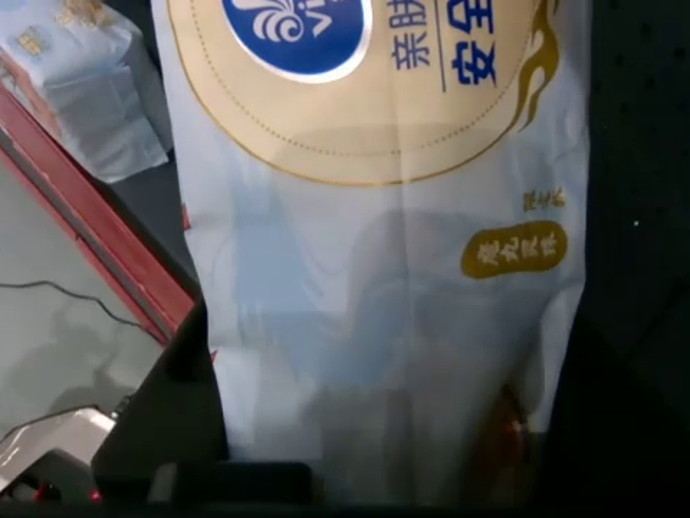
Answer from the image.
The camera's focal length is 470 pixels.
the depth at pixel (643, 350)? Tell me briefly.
I'd estimate 0.363 m.
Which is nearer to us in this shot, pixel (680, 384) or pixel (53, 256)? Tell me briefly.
That would be pixel (680, 384).
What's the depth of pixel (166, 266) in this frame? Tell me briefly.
Depth: 0.342 m.
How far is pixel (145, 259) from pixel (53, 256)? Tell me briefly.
About 1.013 m.
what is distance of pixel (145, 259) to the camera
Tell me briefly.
About 0.349 m.
